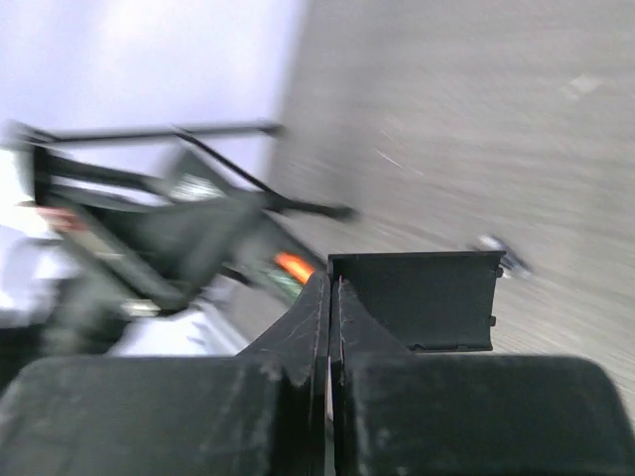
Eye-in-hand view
Is the distance from the camera to the point at (182, 352) smaller than the distance from the camera to the point at (270, 149)?
=> No
Is the distance from the camera to the point at (191, 195) smaller than the distance from the camera to the point at (558, 148)?
=> Yes
Is the distance from the camera to the point at (463, 168) smaller than the distance from the camera to the point at (618, 308)?
=> No
i need the depth for the point at (577, 166)
Tell me briefly.
=> 30.1 centimeters from the camera.
What's the spatial distance between the point at (270, 149) and the point at (463, 168)? Tell me briefly.
=> About 32.2 centimeters.
